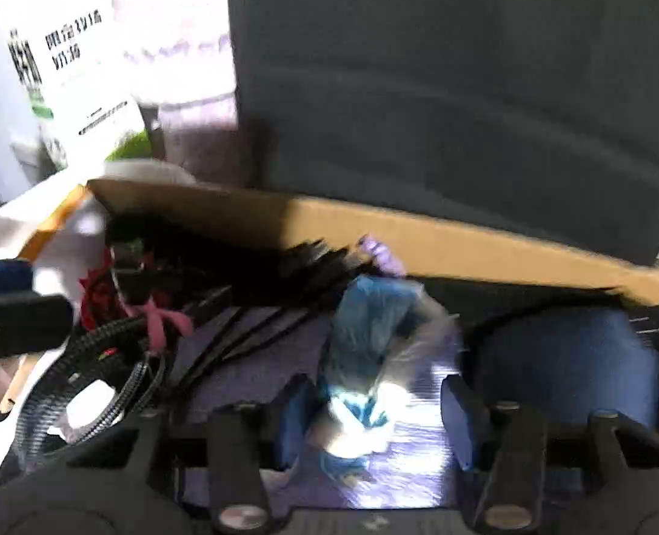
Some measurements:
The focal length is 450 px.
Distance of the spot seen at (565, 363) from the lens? about 13.1 centimetres
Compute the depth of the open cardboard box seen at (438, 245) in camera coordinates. about 17.5 centimetres
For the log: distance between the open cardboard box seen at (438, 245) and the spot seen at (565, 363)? about 6.8 centimetres
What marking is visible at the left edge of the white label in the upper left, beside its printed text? A black-and-white QR-like code
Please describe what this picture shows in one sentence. A dark gripper is positioned over a cardboard box that holds black cables, a shiny purple surface and a crinkled blue and clear plastic item.
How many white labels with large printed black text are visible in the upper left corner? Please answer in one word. One
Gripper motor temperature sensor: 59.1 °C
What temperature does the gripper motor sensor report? The gripper motor sensor reports a temperature of 59.1 °C.
